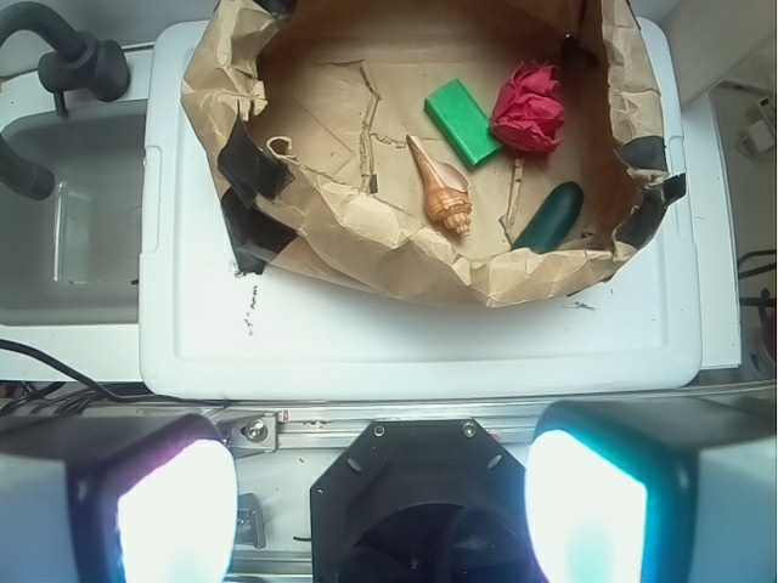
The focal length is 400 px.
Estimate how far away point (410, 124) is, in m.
0.299
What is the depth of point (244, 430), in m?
0.280
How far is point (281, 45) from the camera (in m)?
0.293
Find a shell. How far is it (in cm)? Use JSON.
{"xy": [446, 201], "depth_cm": 26.7}
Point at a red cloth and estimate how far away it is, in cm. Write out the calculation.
Pixel: (528, 115)
Edge pixels: (495, 108), (562, 108)
Apparent span = 562 - 495 = 67 px
Real span ≈ 4.3 cm
Depth = focal length · real span / apparent span = 400 · 4.3 / 67 = 25.7 cm
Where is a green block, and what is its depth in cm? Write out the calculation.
Pixel: (452, 108)
Edge pixels: (438, 90), (489, 157)
Apparent span = √((489 - 438)² + (157 - 90)²) = 84 px
Real span ≈ 6.2 cm
Depth = focal length · real span / apparent span = 400 · 6.2 / 84 = 29.5 cm
